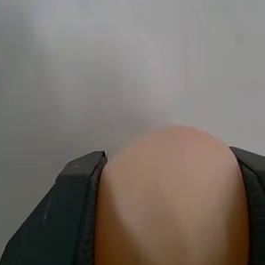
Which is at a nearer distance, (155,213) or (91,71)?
(155,213)

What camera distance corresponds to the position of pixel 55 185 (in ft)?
0.244

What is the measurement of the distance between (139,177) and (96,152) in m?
0.023

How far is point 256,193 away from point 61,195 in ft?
0.131

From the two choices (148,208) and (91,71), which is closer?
(148,208)

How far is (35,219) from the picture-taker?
0.066 m

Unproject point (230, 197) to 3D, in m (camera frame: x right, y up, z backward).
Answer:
(0.021, -0.014, -0.074)

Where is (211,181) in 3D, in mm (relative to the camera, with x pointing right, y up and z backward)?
(17, -11, -74)

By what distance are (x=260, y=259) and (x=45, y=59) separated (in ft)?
0.378

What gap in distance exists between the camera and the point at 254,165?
0.255 ft

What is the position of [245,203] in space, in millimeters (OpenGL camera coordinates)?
(25, -16, -76)

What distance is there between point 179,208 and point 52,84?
3.59 inches

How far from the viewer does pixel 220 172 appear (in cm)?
7.7

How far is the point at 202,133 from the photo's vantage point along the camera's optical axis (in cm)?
8.8

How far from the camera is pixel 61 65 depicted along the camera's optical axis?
5.82 inches

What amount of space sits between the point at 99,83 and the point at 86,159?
0.208 ft

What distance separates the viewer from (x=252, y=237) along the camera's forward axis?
73mm

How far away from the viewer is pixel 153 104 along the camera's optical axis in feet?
0.472

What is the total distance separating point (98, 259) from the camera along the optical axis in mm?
72

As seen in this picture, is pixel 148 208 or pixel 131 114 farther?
pixel 131 114
